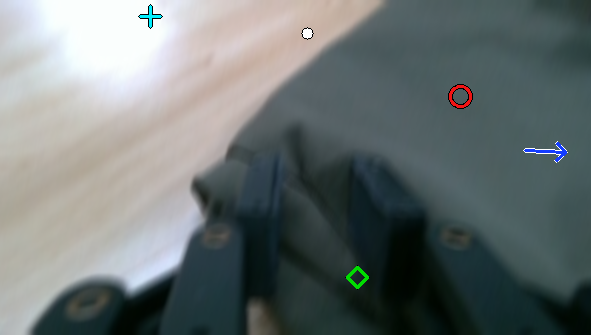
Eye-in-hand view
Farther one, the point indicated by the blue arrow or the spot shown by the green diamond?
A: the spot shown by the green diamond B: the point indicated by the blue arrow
B

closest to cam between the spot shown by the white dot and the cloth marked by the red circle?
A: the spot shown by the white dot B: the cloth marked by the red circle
B

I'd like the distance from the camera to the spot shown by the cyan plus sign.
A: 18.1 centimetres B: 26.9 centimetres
A

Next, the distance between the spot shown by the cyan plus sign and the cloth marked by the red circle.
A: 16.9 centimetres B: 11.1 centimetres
A

